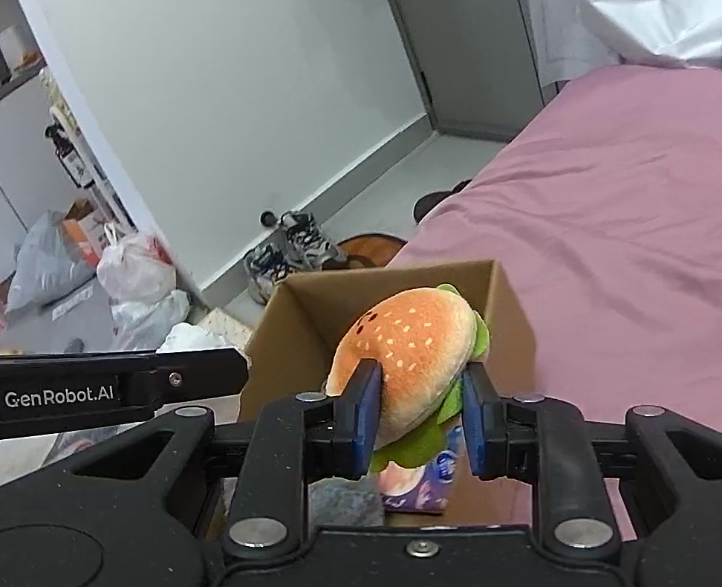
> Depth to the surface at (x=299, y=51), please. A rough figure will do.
I'd estimate 1.39 m.
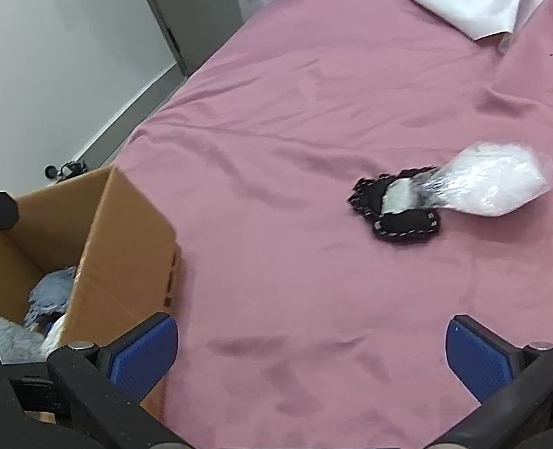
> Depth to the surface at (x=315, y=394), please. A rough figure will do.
I'd estimate 0.25 m.
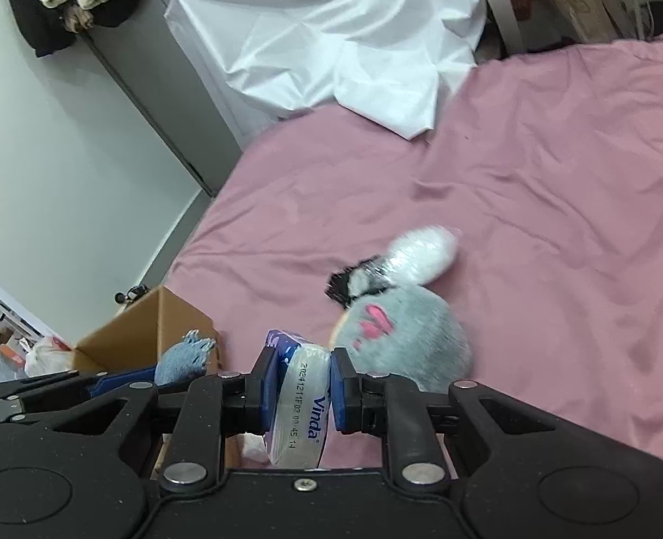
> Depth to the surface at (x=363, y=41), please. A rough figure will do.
I'd estimate 0.67 m.
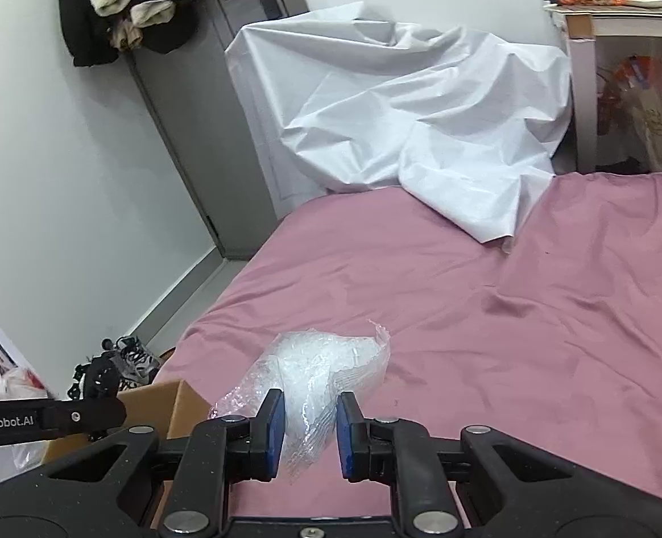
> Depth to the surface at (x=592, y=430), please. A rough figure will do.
I'd estimate 0.24 m.
